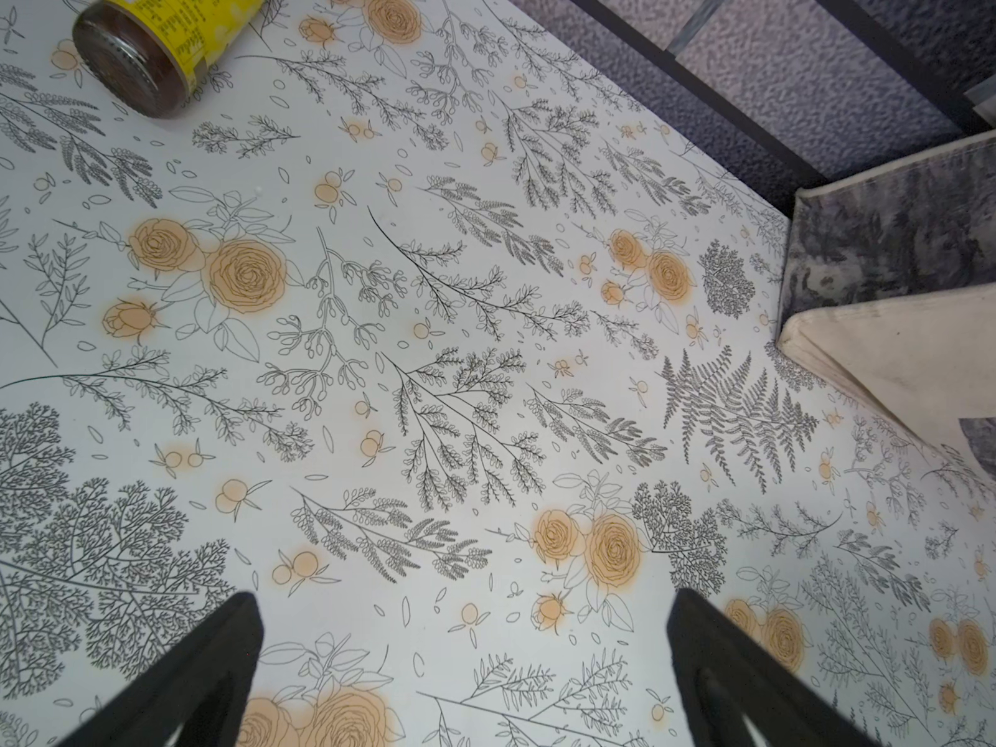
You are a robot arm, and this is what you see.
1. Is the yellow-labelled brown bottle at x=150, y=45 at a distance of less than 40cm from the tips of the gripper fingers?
Yes.
